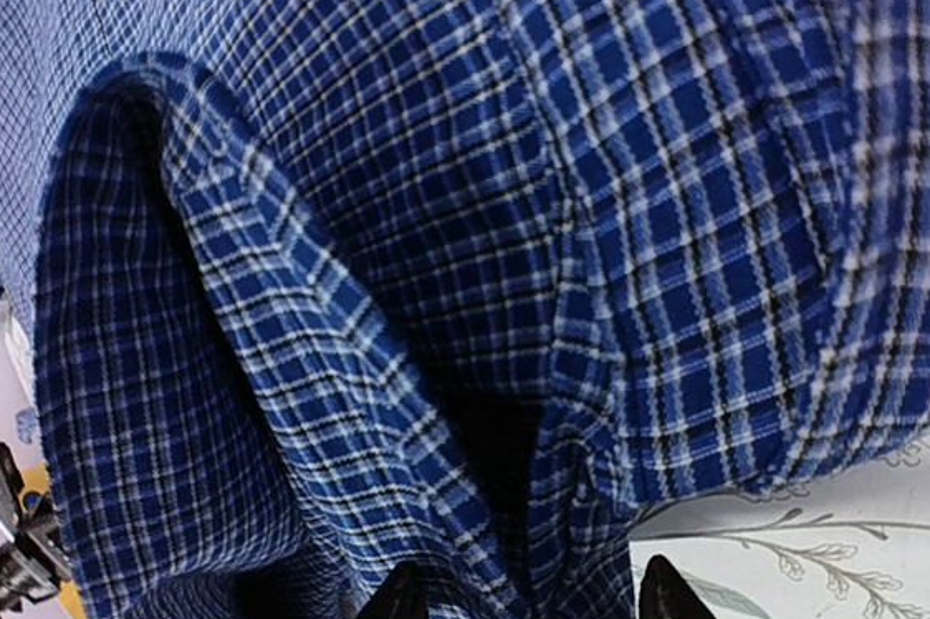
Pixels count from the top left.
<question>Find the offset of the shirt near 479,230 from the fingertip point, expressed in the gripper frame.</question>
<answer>0.01 m left, 0.06 m up and 0.02 m forward</answer>
